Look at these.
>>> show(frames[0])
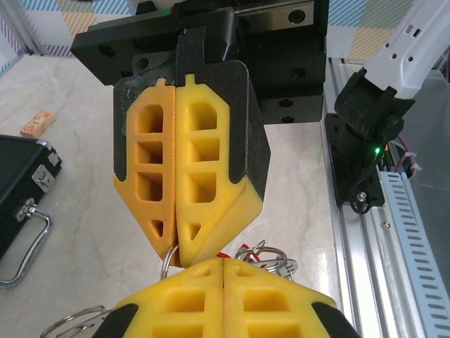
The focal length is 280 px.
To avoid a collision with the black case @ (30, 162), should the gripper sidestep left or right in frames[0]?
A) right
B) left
A

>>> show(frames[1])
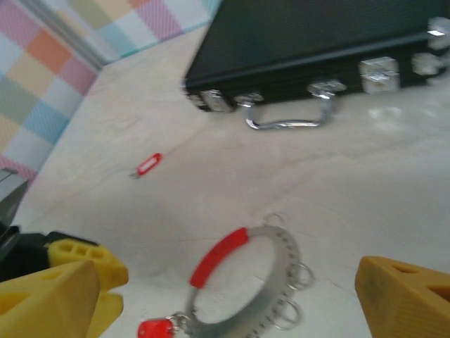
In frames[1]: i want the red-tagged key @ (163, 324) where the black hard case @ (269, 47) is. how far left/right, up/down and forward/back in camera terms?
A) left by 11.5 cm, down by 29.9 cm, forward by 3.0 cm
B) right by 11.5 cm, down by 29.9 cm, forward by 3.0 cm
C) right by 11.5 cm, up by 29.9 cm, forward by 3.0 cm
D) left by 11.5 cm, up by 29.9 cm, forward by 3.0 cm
C

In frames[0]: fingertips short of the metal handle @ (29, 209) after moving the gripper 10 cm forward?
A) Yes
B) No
A

